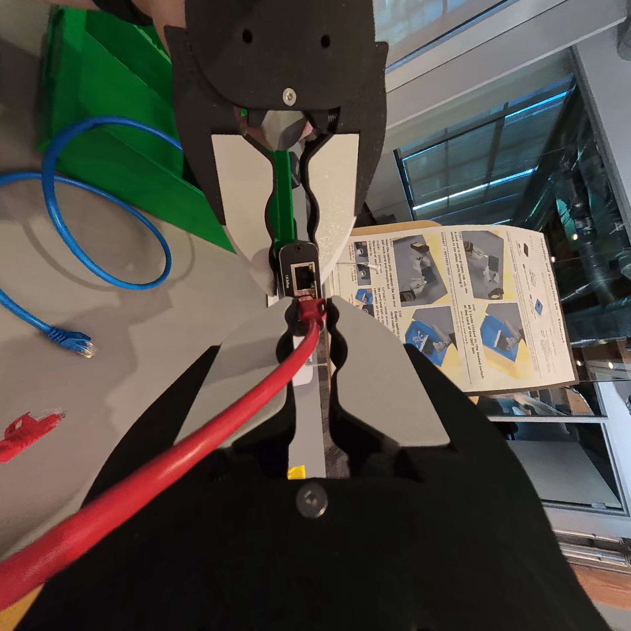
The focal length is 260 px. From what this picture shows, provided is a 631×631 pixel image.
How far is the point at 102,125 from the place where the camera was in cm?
20.4

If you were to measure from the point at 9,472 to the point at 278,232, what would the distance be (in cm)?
40.5

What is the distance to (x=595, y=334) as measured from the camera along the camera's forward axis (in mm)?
3637

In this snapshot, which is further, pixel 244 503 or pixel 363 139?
pixel 363 139

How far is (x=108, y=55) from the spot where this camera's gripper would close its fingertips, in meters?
0.43

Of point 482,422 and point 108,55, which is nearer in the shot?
point 482,422

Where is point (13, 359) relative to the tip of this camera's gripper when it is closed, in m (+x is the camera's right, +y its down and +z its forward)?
(-0.242, 0.042, 0.068)

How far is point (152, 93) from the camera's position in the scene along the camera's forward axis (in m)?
0.36

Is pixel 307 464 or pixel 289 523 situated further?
pixel 307 464

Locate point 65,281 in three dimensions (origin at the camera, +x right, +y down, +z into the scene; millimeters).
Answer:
(-236, -32, 250)

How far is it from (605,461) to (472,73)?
442.0cm

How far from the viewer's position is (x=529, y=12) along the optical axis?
7.633ft

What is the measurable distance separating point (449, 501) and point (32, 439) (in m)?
0.20

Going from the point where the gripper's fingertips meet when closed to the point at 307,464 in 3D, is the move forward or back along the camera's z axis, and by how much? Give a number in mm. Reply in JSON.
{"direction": "forward", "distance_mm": 424}

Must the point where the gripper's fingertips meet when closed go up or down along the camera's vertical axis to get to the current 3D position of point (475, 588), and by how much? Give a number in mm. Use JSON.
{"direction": "down", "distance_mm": 48}

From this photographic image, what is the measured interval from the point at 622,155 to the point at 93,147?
338.8 cm

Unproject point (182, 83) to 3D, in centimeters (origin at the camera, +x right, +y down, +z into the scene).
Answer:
(-5.3, -9.2, 10.5)

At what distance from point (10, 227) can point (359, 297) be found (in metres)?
0.41

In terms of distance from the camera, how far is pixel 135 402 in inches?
11.35

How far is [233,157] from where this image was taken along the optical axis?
0.402ft

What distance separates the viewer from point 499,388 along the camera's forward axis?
41.5cm

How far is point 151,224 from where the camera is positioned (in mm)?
308

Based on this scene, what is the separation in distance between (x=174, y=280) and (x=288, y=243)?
26.7 centimetres

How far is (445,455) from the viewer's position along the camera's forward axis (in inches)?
2.42

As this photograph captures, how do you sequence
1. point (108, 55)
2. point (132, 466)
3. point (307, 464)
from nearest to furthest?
point (132, 466) → point (108, 55) → point (307, 464)

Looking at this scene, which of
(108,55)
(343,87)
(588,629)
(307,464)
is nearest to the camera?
(588,629)

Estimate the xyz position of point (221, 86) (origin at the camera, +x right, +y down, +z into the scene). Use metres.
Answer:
(-0.038, -0.091, 0.105)
